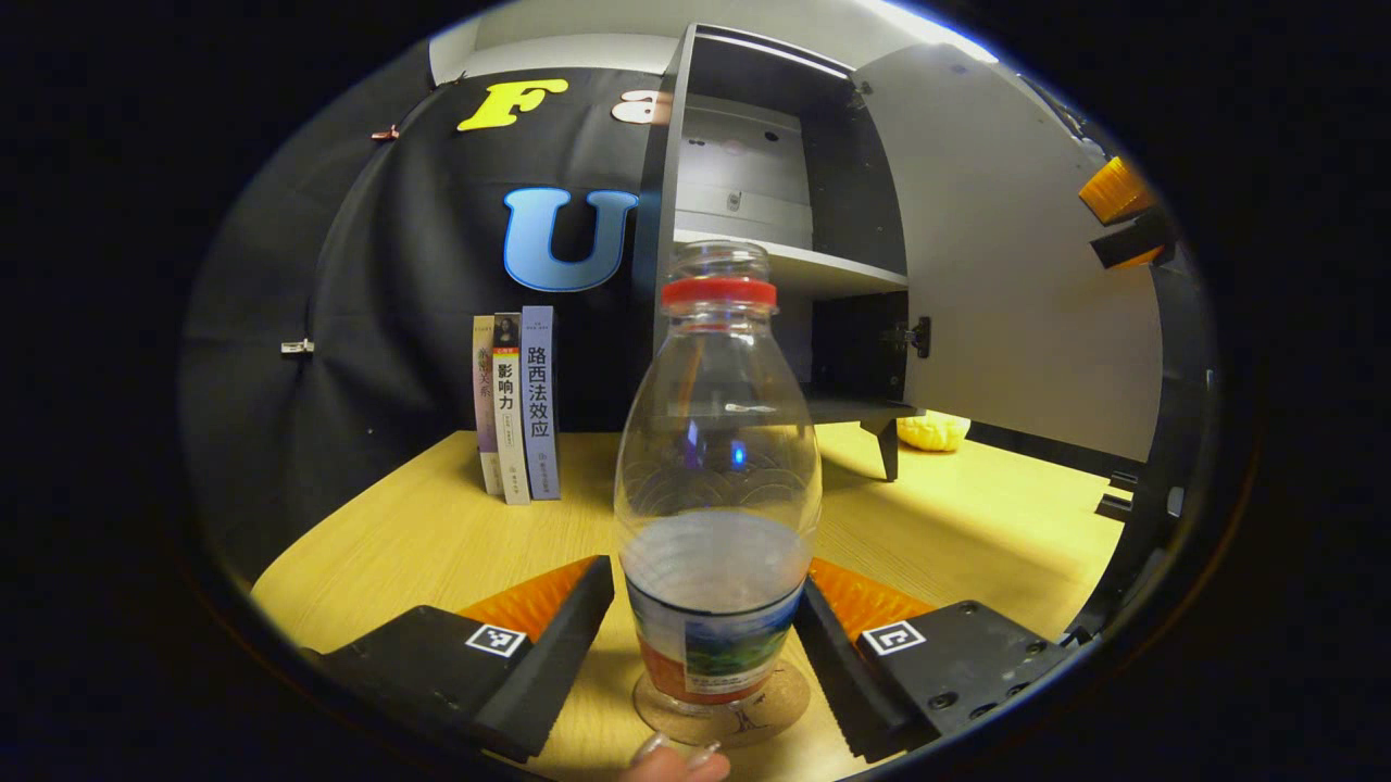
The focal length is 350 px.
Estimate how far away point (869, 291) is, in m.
0.468
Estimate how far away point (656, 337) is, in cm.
31.5
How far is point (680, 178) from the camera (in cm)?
56.1
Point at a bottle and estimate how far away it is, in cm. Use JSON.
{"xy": [717, 487], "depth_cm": 9.0}
